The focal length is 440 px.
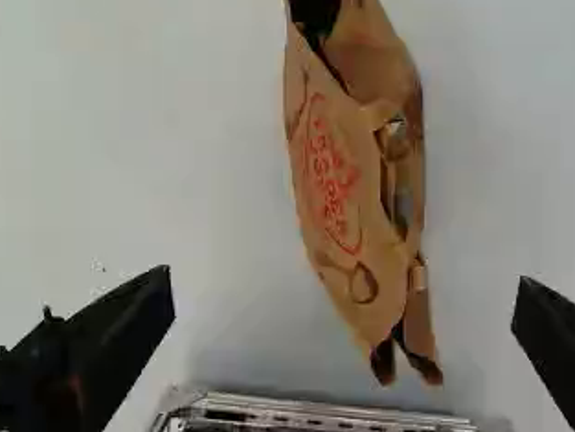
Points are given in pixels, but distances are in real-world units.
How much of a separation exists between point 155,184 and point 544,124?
597mm

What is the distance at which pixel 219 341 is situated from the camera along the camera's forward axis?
768mm

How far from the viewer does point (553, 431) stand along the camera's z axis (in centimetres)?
73.7

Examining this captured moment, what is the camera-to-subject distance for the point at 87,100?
0.684 meters

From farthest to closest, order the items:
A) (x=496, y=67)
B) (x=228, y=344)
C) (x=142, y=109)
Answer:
(x=228, y=344) > (x=142, y=109) > (x=496, y=67)

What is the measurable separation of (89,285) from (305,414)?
40.7cm

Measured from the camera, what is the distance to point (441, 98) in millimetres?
614

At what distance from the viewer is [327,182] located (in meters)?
0.477

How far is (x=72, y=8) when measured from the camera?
64.9 cm

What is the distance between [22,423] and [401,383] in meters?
0.718

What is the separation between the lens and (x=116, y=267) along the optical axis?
0.756 meters

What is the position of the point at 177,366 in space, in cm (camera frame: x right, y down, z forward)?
(-18.4, 25.4, 79.3)

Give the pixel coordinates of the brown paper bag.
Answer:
(329, 162)

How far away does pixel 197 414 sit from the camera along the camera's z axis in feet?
2.332

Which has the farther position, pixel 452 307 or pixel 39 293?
pixel 39 293

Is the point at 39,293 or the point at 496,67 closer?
the point at 496,67

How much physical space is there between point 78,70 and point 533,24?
0.663 m

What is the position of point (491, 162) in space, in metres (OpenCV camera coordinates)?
(0.306, -0.080, 0.629)
